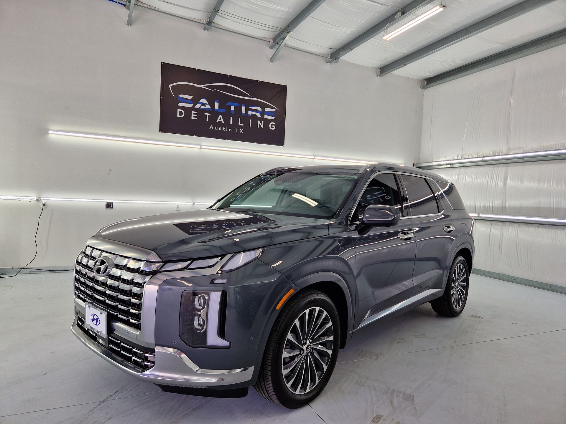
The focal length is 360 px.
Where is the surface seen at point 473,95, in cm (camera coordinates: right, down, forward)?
(382, -233, 717)

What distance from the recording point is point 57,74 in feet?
17.1

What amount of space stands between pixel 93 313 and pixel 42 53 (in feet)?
16.1

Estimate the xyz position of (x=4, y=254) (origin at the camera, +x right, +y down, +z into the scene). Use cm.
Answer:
(-400, 61, 514)

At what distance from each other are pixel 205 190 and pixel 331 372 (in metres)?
4.60

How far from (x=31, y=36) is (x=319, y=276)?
5.60m

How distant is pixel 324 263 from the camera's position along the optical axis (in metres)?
2.08

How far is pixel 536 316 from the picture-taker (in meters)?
4.20

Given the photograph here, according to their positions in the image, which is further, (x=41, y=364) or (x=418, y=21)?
(x=418, y=21)

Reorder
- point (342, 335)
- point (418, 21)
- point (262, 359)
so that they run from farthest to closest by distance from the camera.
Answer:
point (418, 21)
point (342, 335)
point (262, 359)

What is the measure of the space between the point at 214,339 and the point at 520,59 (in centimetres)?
725

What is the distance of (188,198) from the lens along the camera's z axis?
20.2ft

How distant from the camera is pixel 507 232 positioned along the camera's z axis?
6398 millimetres

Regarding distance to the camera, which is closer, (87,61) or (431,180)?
(431,180)

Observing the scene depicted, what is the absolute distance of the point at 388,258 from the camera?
2.61 m

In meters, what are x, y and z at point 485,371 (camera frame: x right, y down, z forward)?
(1.53, 1.20, 2.69)

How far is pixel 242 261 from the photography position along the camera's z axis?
176 cm

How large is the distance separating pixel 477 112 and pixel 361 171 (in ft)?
18.6

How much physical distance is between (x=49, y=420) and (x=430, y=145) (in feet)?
27.1

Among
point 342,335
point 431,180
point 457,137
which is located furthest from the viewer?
point 457,137

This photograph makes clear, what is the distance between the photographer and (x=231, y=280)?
1692mm

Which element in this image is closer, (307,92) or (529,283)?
(529,283)

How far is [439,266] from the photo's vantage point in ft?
10.9
